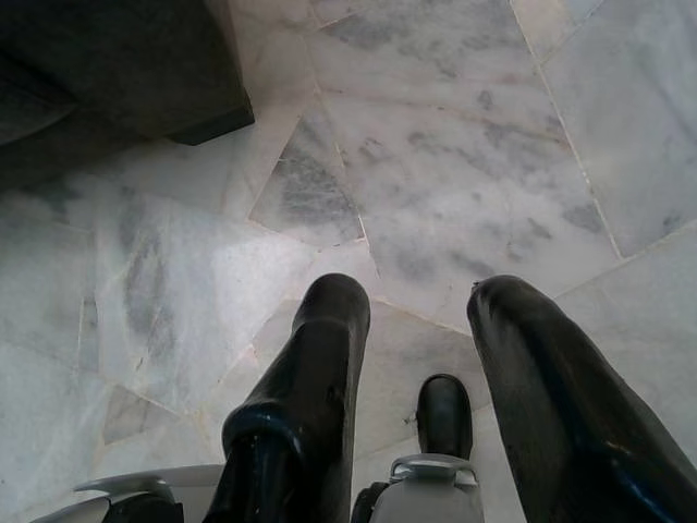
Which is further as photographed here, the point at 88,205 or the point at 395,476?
the point at 88,205

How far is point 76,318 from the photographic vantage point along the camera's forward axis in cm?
76.2

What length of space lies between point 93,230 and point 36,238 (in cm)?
12.6

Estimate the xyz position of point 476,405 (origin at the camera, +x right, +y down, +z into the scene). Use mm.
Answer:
(182, 208, 618)

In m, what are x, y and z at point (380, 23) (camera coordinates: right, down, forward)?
(0.055, -0.389, 0.724)

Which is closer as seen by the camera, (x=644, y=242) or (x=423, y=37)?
(x=644, y=242)

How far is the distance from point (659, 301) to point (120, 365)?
2.709ft

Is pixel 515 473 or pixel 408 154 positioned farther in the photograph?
pixel 408 154

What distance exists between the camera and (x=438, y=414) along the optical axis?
0.583 metres

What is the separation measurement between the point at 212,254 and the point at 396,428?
1.302 feet

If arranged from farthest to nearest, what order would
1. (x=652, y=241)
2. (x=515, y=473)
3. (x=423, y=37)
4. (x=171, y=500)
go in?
(x=423, y=37) > (x=652, y=241) > (x=171, y=500) > (x=515, y=473)

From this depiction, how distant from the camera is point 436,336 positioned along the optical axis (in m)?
0.637

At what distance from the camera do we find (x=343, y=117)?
2.331 feet

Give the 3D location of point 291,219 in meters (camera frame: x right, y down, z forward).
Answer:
(-0.090, -0.062, 0.702)

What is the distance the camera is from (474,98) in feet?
2.236

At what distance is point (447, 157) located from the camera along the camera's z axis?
0.672m

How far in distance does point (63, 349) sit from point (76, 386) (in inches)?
2.73

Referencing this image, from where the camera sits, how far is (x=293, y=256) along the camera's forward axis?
693 mm

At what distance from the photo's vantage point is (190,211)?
74.4 centimetres

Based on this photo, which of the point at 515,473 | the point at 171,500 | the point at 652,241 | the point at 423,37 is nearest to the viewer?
the point at 515,473

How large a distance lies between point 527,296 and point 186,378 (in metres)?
0.707

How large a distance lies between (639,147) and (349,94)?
439 millimetres

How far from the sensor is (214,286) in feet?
2.343
